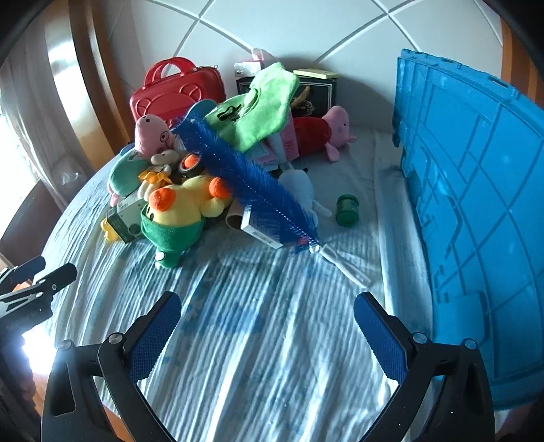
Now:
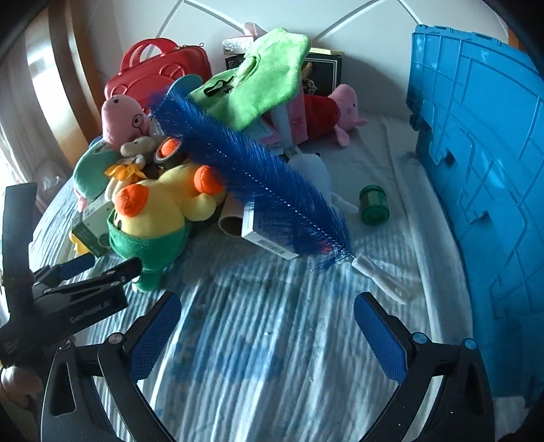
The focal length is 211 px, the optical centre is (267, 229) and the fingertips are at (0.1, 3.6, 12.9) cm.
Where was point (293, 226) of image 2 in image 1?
[281, 225]
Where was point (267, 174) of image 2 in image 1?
[260, 186]
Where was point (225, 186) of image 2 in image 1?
[232, 193]
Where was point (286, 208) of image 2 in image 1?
[272, 209]
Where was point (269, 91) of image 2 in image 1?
[265, 123]
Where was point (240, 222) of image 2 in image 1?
[240, 219]
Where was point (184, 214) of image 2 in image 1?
[200, 211]
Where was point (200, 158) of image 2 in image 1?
[214, 171]
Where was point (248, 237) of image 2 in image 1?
[245, 229]
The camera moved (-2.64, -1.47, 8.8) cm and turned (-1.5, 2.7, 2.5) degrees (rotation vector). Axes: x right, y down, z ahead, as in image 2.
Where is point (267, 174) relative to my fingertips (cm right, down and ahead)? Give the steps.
Same point in image 1: (260, 186)
Lens distortion: small
Corrected for the turn = (260, 186) rotated by (1.5, -2.7, -2.5) degrees = (248, 181)
Parallax in x = 248 - 267 = -19 px
Pixels from centre = 248 - 267 = -19 px
Depth = (focal length * move right - pixels from centre * move ahead) / parallax = (211 * (-2.64) - (-19) * 8.8) / (-19) = (-557.04 - (-167.2)) / (-19) = -389.84 / (-19) = 20.5 cm
Right of the camera ~ -0.1 cm
Down from the camera ~ -5.6 cm
Offset = (right, down, depth) - fingertips = (-0.1, -5.6, 20.5) - (0.1, 3.6, 12.9) = (-0.2, -9.2, 7.6) cm
Between the fingers? no
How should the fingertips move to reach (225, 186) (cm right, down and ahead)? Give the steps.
Same point in image 1: (232, 193)
Lens distortion: small
Corrected for the turn = (232, 193) rotated by (1.5, -2.7, -2.5) degrees = (220, 189)
Parallax in x = 220 - 225 = -5 px, too small to triangulate
Estimated depth ~ 21.8 cm
Right of the camera ~ -4.5 cm
Down from the camera ~ -4.6 cm
Offset = (right, down, depth) - fingertips = (-4.5, -4.6, 21.8) - (0.1, 3.6, 12.9) = (-4.6, -8.2, 8.9) cm
Between the fingers? no
